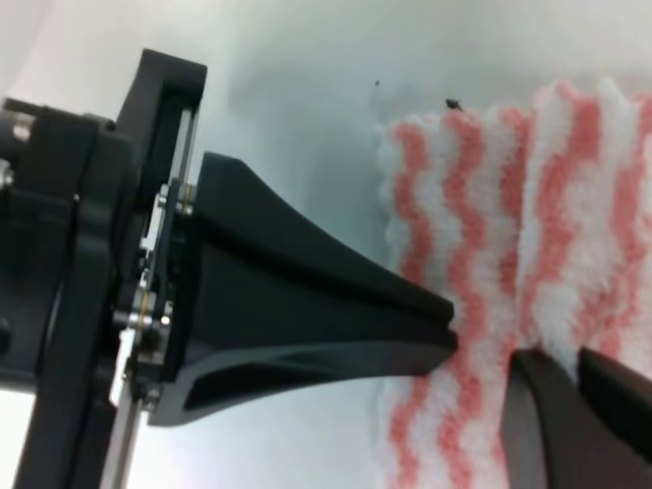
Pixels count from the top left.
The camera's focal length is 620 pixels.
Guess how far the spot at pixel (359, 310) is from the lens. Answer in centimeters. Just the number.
12.1
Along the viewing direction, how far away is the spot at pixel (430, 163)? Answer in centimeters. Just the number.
15.4
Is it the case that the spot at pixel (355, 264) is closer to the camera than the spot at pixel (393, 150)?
yes
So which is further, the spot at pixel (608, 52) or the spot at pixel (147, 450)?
spot at pixel (147, 450)
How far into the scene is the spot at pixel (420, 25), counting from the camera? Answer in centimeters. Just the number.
16.2
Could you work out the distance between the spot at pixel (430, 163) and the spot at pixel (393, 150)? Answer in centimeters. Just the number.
1.1
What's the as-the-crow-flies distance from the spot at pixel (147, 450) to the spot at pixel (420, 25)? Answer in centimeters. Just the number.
14.3
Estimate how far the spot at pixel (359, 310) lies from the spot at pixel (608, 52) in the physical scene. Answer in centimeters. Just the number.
9.1
